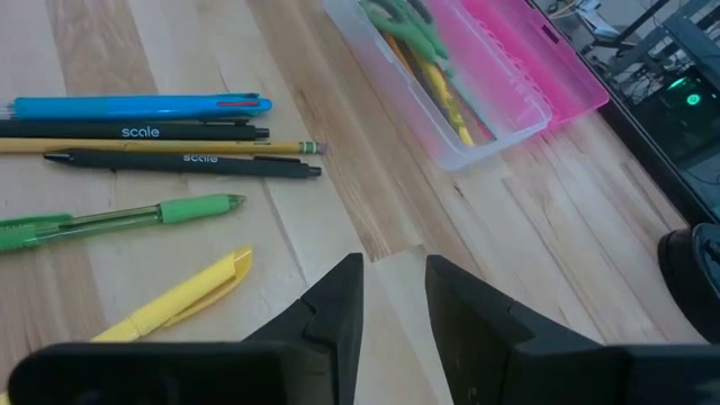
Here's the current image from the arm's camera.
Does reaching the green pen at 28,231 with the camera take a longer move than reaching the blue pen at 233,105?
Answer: no
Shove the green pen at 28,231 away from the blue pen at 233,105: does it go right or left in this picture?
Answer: left
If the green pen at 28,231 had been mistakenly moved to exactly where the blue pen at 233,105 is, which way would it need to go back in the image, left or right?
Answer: left
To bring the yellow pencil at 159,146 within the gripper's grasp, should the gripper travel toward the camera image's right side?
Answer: no
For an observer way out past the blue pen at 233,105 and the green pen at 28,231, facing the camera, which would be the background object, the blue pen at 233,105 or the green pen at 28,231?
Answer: the green pen
